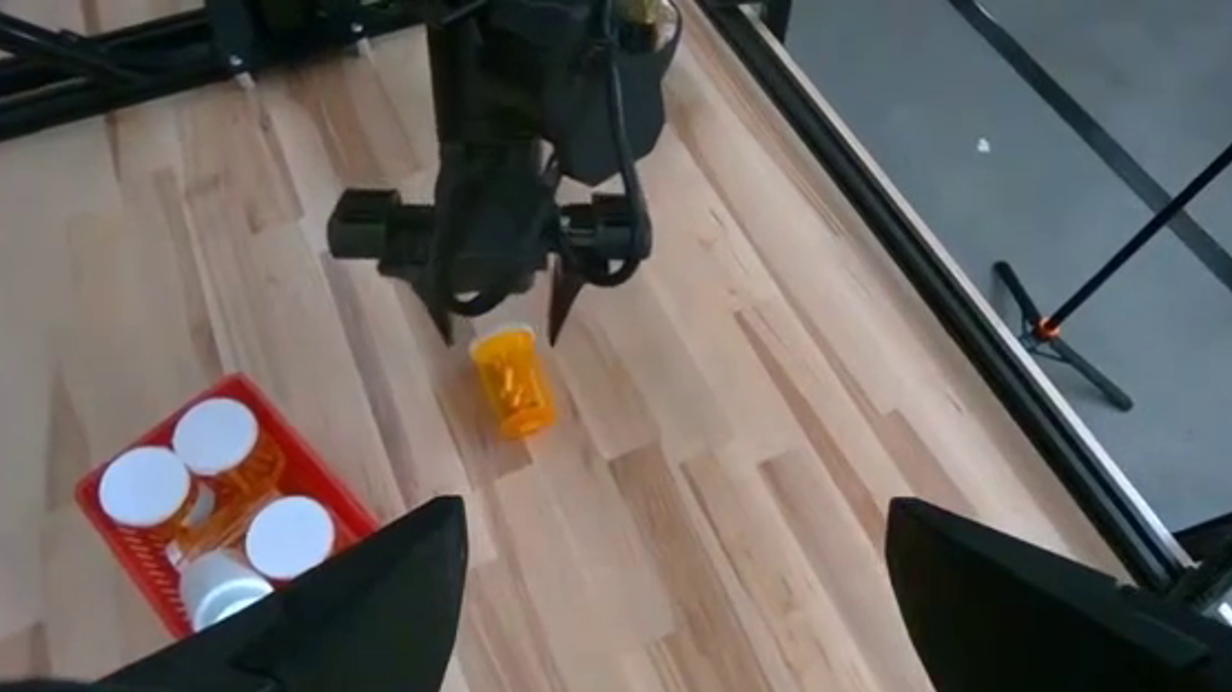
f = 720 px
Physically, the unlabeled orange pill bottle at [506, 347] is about seven centimetres in length.
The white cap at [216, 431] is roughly four centimetres across.
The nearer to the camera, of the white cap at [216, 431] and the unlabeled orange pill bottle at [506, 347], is the white cap.
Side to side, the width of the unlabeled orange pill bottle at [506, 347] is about four centimetres.
